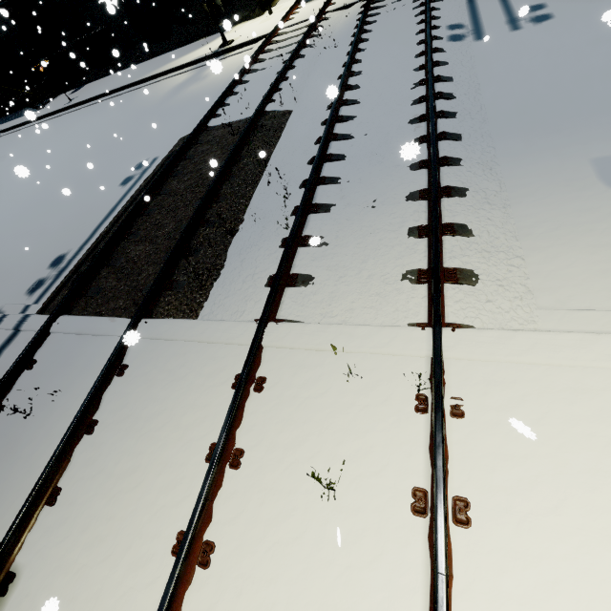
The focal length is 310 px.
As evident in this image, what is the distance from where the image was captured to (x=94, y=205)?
9.09 meters

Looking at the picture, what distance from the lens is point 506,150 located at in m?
5.02

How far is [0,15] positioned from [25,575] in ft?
105

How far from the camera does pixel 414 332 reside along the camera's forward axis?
10.9 ft

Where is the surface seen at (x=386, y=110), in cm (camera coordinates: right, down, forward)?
(177, -428, 670)

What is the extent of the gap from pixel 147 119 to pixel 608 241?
50.3 ft

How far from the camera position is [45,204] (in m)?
10.5

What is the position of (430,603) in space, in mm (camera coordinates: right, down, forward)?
(880, 2108, 2158)

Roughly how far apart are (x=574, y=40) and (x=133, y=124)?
14680mm

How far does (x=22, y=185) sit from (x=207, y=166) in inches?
415

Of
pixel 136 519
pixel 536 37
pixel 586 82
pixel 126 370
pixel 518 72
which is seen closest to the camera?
pixel 136 519

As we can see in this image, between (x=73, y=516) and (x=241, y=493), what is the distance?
2.03 meters

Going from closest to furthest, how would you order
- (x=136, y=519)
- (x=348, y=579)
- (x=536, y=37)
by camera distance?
(x=348, y=579), (x=136, y=519), (x=536, y=37)

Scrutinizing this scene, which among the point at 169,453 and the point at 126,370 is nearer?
the point at 169,453

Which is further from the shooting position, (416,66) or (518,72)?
(416,66)

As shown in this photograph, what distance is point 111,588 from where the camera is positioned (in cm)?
283

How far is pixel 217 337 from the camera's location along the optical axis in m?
4.16

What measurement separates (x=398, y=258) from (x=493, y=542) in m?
3.05

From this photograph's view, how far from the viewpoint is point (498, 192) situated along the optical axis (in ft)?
14.5

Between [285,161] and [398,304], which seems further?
[285,161]

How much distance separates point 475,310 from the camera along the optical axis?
133 inches

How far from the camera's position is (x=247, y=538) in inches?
107

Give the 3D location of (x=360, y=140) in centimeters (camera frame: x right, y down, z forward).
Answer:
(113, -338, 627)
